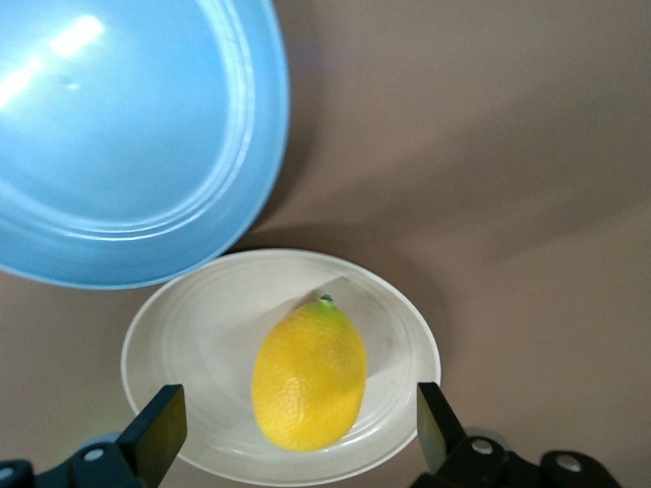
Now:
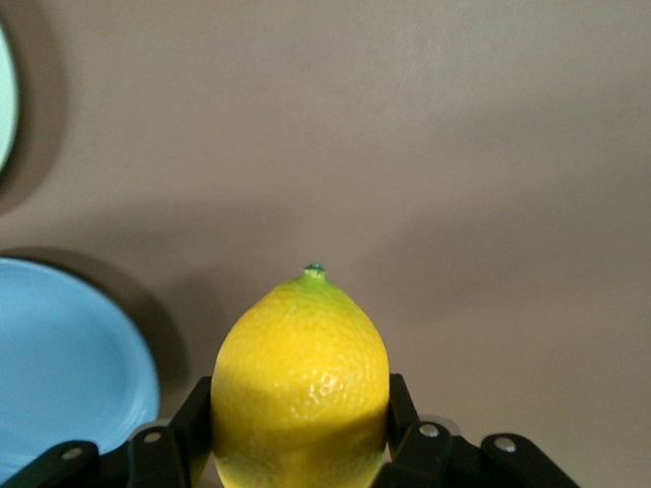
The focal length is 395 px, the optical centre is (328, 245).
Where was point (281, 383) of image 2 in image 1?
moved
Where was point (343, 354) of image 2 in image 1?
moved
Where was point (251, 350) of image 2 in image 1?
moved
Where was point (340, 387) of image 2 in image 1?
moved
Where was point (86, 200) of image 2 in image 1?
out of view
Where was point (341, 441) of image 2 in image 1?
moved
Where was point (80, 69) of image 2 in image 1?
out of view
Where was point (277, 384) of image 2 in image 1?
moved
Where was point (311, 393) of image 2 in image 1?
moved
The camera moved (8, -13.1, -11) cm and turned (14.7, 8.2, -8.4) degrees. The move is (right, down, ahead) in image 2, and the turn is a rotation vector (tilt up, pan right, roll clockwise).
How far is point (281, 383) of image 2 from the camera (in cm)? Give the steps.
In image 1: it moved, so can't triangulate
Depth: about 12.2 cm
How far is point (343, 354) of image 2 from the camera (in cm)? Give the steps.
In image 1: it moved, so can't triangulate
Depth: about 12.9 cm
